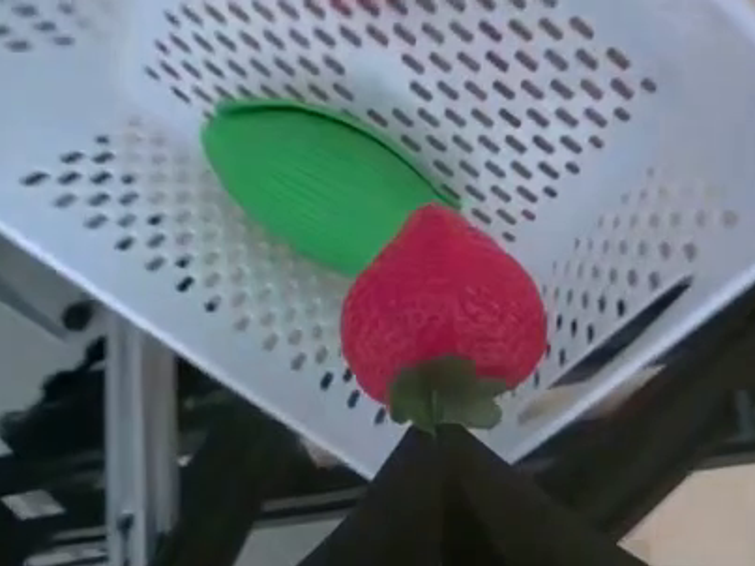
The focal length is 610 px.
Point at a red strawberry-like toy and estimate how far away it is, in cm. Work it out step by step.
Location: (443, 317)
Endpoints: (381, 402), (508, 257)
Apparent size = √((508 - 381)² + (402 - 257)²) = 193 px
True size ≈ 3.7 cm
Depth = focal length · true size / apparent size = 610 · 3.7 / 193 = 11.7 cm
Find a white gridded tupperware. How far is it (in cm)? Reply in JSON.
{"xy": [624, 124], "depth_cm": 18.9}
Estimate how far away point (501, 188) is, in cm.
21.3
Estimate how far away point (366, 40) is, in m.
0.195
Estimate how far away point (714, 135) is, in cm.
15.8
